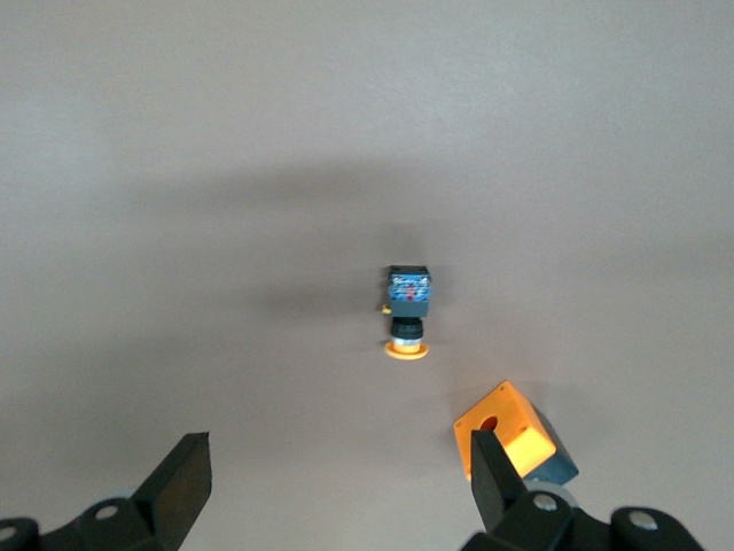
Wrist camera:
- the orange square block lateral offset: 13.3 centimetres to the right
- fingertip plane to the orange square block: 22.4 centimetres
